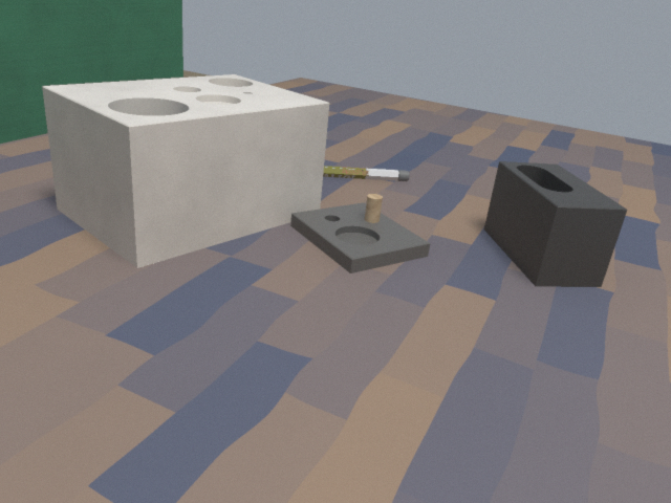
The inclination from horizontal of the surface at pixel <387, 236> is 0 degrees.
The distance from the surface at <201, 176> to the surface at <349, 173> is 16 cm.
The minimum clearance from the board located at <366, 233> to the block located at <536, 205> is 5 cm.
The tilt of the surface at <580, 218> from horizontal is 90 degrees.
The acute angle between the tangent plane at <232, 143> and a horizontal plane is 90 degrees.
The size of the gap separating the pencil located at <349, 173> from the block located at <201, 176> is 4 cm.
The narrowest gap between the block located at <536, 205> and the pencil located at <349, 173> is 9 cm.
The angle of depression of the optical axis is 26 degrees.
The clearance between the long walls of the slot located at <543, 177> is 2 cm.
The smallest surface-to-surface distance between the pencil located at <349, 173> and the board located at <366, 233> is 7 cm.
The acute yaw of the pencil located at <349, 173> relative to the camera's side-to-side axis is 6 degrees.
